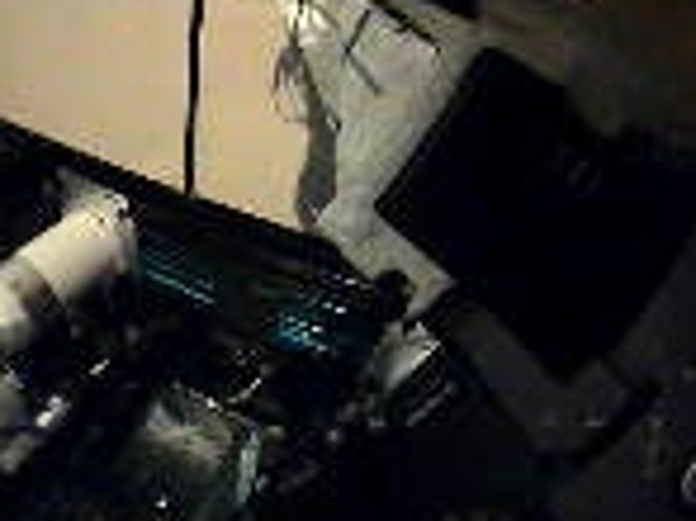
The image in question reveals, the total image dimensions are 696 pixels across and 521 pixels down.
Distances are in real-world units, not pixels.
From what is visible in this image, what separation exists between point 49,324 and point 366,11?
17.35 inches

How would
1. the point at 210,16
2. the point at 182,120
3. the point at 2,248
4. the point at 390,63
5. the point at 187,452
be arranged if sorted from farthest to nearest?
the point at 187,452 > the point at 2,248 > the point at 182,120 > the point at 210,16 > the point at 390,63

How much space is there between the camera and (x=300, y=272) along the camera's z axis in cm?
39.1

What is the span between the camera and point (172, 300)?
483 mm

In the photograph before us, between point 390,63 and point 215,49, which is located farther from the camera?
point 215,49

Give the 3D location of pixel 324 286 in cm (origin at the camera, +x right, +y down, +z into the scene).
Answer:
(-2.4, 2.8, 39.6)

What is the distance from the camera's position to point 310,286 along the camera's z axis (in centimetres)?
40.1

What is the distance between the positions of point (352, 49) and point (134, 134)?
220 millimetres

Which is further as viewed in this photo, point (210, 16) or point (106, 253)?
point (106, 253)

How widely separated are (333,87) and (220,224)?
237 mm

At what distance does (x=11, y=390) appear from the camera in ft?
0.785

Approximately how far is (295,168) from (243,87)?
7.2 cm

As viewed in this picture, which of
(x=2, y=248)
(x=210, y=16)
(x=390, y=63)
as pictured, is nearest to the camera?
(x=390, y=63)

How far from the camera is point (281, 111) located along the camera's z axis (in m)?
0.234

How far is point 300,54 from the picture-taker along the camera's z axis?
203 mm

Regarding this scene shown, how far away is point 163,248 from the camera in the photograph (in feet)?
1.372

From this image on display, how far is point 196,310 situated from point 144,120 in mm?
299

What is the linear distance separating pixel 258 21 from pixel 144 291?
43.3cm

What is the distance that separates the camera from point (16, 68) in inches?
9.56

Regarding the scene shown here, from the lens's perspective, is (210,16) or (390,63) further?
(210,16)

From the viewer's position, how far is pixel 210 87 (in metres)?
0.231

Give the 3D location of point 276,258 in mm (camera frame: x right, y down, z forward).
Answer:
(-75, -1, 387)

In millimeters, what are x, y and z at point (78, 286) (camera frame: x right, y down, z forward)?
(-312, 50, 360)
